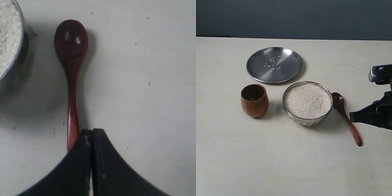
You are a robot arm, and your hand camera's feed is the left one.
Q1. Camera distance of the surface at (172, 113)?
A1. Around 23 centimeters.

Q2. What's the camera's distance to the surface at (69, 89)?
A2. Around 22 centimeters.

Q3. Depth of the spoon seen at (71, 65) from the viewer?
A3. Around 23 centimeters.

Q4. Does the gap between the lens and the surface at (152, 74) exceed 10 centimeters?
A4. Yes.

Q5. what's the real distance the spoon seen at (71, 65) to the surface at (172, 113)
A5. Around 13 centimeters.

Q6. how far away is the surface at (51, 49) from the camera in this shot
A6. Around 25 centimeters.

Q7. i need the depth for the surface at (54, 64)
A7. Around 24 centimeters.

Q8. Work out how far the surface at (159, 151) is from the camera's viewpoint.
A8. Around 22 centimeters.

